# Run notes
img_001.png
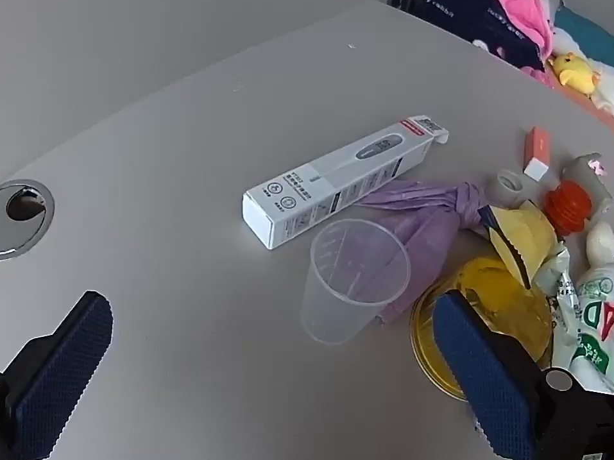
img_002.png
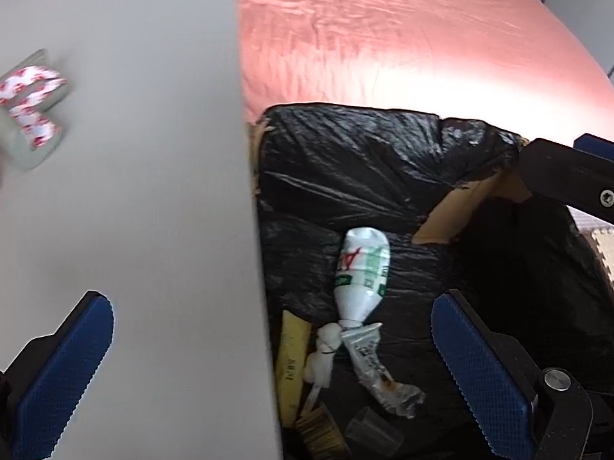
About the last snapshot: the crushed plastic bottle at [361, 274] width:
6.4 centimeters
